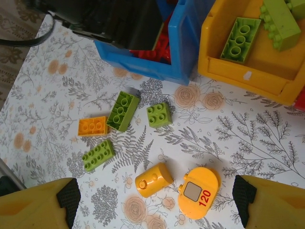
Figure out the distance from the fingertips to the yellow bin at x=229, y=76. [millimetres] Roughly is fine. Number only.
191
